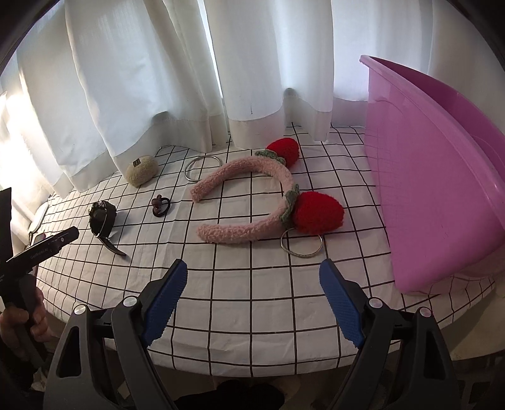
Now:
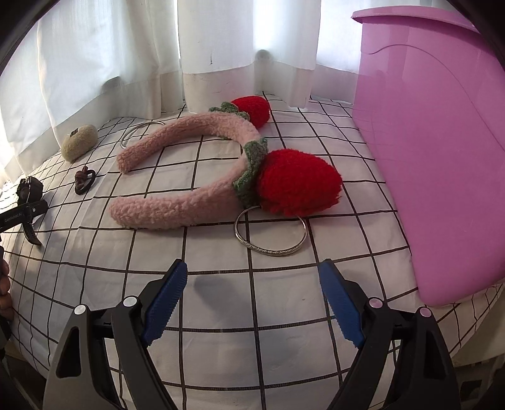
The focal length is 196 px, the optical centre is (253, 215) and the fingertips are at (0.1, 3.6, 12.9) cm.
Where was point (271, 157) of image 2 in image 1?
[301, 199]
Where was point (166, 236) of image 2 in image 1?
[237, 247]
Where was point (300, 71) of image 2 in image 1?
[320, 113]
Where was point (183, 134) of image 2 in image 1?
[237, 171]
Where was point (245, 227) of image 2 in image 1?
[286, 241]
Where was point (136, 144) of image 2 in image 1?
[203, 181]
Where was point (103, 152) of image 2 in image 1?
[169, 180]
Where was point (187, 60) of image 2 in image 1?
[231, 109]
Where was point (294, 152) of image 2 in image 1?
[314, 195]
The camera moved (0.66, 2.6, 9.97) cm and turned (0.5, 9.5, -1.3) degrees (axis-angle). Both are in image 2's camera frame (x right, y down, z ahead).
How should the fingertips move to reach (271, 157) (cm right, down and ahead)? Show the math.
In image 1: (301, 199)
Lens distortion: small
With the camera's turn undone = (301, 199) rotated by (-0.5, -9.5, 1.3) degrees = (268, 202)
Parallax in y = 202 − 157 = 45 px
Pixels from centre = 202 − 215 = -13 px
Depth = (focal length × move down − pixels from centre × move ahead) / parallax = (196 × 2.6 − (-13) × 9.97) / 45 = (509.6 − (-129.61)) / 45 = 639.21 / 45 = 14.2 cm
Right of the camera = (x − centre x) × depth / focal length = (271 − 253) × 14.2 / 196 = 1.3 cm
Down from the camera = (y − centre y) × depth / focal length = (157 − 215) × 14.2 / 196 = -4.2 cm
Offset = (right, down, depth) − fingertips = (1.3, -4.2, 14.2) − (0.1, 3.6, 12.9) = (1.2, -7.8, 1.3) cm
Would the fingertips close on that exact spot? no
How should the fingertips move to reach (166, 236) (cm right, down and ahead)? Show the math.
In image 1: (237, 247)
Lens distortion: too large to triangulate
Estimated depth ≈ 13.6 cm
Right of the camera ≈ -6.6 cm
Down from the camera ≈ 1.6 cm
Offset = (right, down, depth) − fingertips = (-6.6, 1.6, 13.6) − (0.1, 3.6, 12.9) = (-6.7, -2.0, 0.7) cm
Would the fingertips close on that exact spot? no
